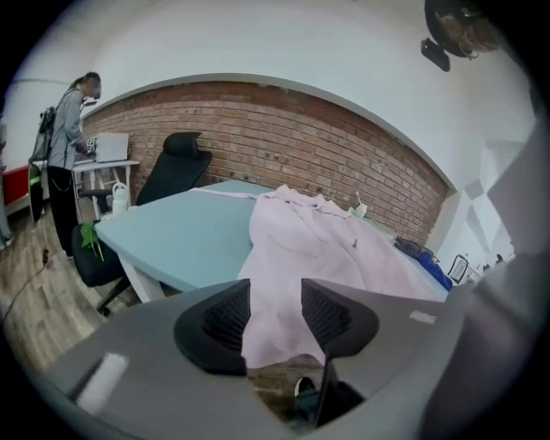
camera depth of the point at (240, 129): 74 cm
camera range to the point at (386, 161): 75 cm
the point at (223, 113) range from camera: 70 cm
the point at (370, 116) distance to camera: 58 cm
